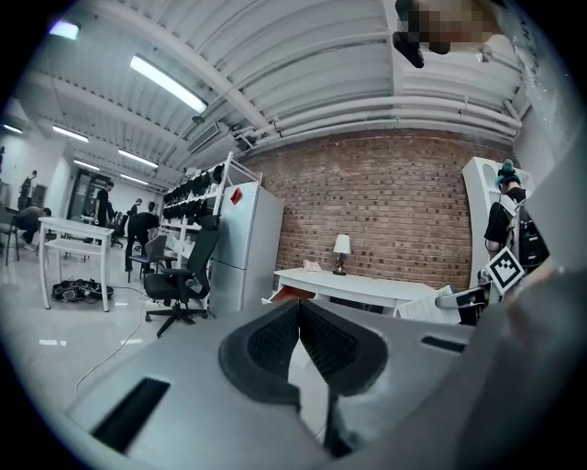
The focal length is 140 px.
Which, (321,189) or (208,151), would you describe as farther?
(208,151)

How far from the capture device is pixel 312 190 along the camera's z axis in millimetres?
1663

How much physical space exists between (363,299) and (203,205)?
6.201ft

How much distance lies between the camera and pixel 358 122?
1.329 m

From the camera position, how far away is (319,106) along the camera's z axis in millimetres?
1544

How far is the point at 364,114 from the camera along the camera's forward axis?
3.936ft

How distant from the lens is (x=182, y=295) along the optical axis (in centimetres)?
83.2

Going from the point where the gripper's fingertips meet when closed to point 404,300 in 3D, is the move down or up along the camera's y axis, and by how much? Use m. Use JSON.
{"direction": "down", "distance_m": 0.329}

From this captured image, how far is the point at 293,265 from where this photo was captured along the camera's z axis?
63.76 inches

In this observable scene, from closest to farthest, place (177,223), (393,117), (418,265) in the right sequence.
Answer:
(418,265) < (393,117) < (177,223)

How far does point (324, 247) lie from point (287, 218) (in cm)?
60.2

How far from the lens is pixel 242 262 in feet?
3.866

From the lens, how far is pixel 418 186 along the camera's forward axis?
43.95 inches

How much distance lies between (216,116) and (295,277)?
2.790 meters

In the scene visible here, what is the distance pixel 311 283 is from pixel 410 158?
1684 mm

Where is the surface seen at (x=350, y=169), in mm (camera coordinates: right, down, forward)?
(638, -752, 1477)

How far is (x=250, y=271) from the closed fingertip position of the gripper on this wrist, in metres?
1.279

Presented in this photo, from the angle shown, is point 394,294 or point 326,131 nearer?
point 394,294

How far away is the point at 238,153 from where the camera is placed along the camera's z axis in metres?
2.315

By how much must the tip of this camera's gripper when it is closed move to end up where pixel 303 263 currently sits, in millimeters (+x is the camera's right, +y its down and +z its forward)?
(70, 299, 1459)

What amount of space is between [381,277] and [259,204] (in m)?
1.384

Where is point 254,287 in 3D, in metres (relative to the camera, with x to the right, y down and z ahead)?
(-0.428, 0.557, 1.328)

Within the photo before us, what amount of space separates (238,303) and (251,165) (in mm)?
2201

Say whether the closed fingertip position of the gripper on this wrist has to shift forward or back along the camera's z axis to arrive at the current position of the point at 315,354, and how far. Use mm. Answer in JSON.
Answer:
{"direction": "back", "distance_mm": 30}

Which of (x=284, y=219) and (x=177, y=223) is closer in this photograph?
(x=284, y=219)

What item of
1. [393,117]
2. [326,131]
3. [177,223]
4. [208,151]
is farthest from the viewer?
[208,151]

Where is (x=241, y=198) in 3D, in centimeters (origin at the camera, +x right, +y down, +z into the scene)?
(-54.9, -34.8, 131.3)
